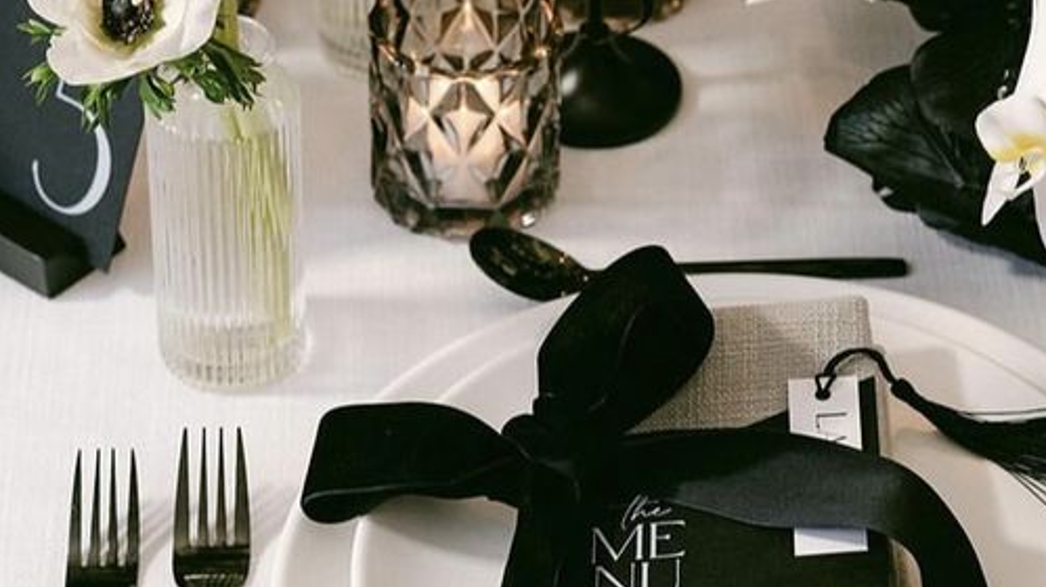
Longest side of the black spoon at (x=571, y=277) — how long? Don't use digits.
fifteen centimetres
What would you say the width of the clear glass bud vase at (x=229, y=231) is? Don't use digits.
five centimetres
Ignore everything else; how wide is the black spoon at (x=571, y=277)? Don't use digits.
four centimetres
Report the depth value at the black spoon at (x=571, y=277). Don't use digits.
one hundred twenty-one centimetres
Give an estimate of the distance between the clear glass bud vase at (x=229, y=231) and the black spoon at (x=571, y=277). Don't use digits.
thirteen centimetres
